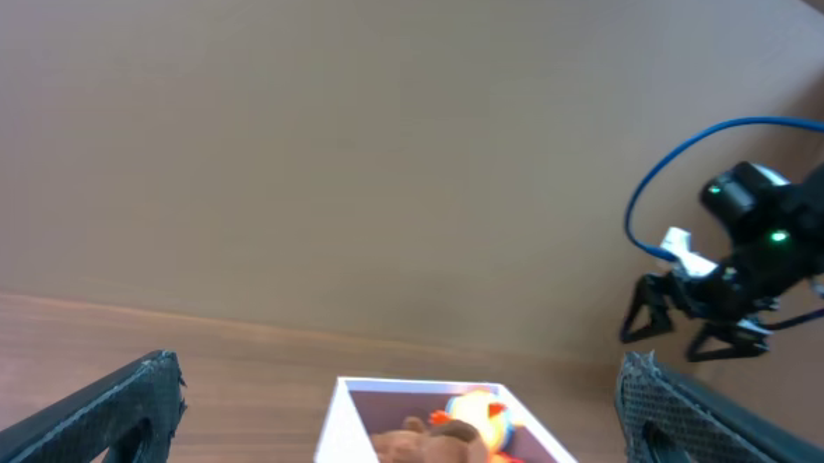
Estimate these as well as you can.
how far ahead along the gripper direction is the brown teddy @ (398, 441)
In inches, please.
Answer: The along-axis distance from the fingertips to the brown teddy @ (398, 441) works out to 7.0 in.
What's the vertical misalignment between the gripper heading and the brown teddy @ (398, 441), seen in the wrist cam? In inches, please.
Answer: In the tool frame, the up-or-down offset from the tool line to the brown teddy @ (398, 441) is 10.1 in down.
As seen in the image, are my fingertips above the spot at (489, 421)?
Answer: Yes.
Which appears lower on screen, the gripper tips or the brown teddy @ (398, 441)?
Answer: The brown teddy @ (398, 441) is lower in the photo.
